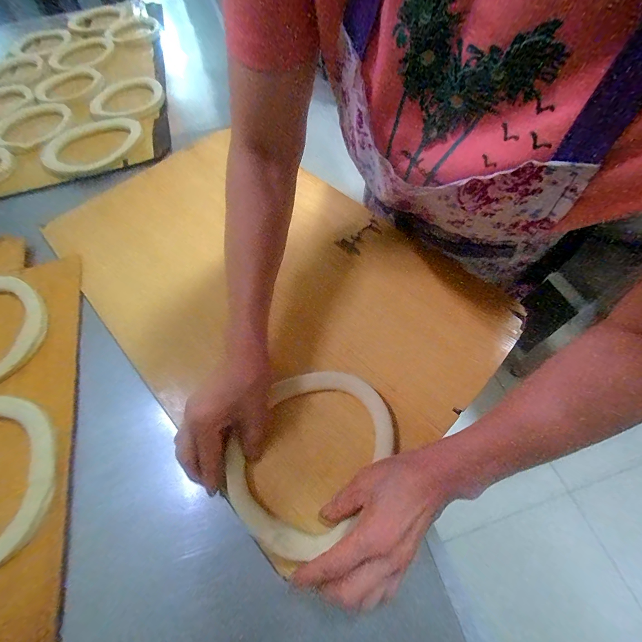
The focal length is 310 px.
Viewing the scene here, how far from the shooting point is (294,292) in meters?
0.43

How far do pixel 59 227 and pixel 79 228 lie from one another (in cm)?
2.7

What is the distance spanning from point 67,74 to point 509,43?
1.14 metres

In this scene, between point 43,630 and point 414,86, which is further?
point 43,630

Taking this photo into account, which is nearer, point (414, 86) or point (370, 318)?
point (414, 86)

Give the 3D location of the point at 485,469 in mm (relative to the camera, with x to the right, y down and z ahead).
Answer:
(134, 121, 254)

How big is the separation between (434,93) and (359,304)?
0.26 m

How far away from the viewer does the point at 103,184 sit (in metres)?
0.58

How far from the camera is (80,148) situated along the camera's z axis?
24.06 inches

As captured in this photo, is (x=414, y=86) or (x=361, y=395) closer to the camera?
(x=414, y=86)

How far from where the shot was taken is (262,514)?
0.30 metres

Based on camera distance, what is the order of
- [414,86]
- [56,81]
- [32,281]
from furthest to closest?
[56,81]
[32,281]
[414,86]

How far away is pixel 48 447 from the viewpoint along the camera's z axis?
1.163 feet

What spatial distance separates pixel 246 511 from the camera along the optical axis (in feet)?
1.00

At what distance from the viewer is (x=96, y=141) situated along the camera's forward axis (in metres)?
0.61

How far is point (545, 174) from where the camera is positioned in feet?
0.68

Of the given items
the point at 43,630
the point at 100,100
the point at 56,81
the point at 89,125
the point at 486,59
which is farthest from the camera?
the point at 56,81

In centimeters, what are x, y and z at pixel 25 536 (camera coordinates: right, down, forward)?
(-29.0, 21.2, 30.6)

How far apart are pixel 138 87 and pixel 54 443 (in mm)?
822

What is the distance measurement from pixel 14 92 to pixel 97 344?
826 millimetres

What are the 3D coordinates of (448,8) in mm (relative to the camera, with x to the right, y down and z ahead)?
(70, -171, 171)

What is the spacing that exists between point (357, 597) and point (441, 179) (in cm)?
33.2

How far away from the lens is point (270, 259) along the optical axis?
0.34 meters
